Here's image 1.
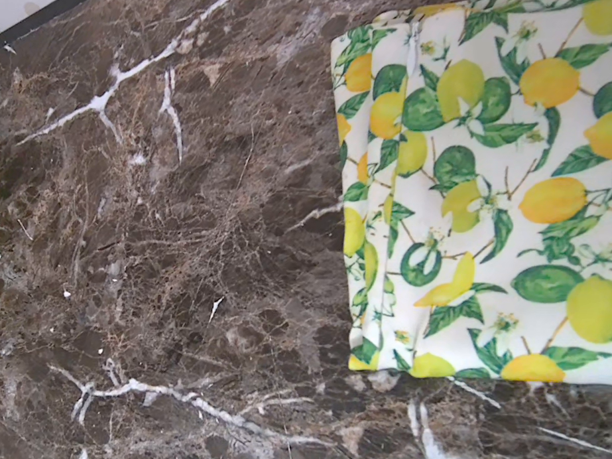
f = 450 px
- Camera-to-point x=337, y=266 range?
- roughly 27.4 centimetres
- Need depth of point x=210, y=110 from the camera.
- roughly 32.0 centimetres
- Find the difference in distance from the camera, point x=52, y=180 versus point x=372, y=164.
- roughly 9.5 centimetres
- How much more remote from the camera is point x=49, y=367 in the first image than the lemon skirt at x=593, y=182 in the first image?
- roughly 7.6 centimetres
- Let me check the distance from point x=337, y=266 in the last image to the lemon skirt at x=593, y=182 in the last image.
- roughly 11.8 centimetres
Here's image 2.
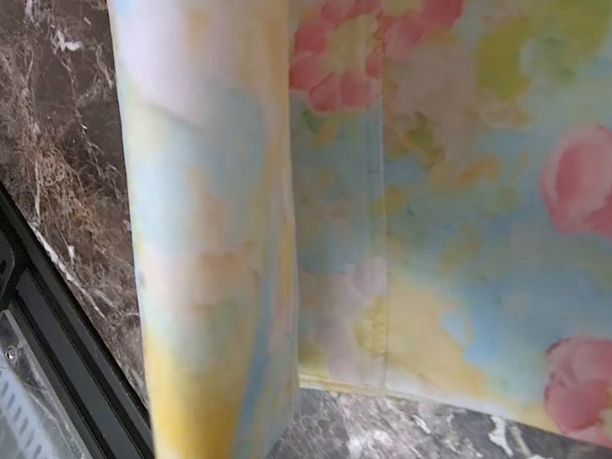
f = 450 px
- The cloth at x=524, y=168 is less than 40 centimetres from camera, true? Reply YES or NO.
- YES
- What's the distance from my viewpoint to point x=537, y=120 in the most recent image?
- roughly 16.5 centimetres
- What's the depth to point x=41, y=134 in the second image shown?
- roughly 26.8 centimetres
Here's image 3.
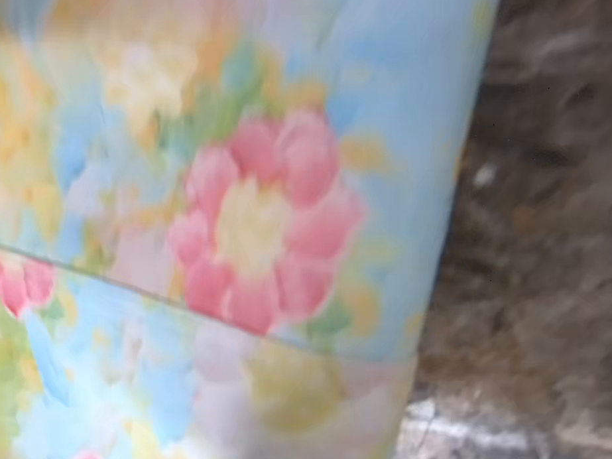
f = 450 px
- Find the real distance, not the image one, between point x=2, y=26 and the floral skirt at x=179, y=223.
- roughly 6.9 centimetres
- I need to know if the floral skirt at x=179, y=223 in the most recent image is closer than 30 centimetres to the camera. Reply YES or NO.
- YES
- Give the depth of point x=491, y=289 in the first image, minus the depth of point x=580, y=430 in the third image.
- 11.1 centimetres
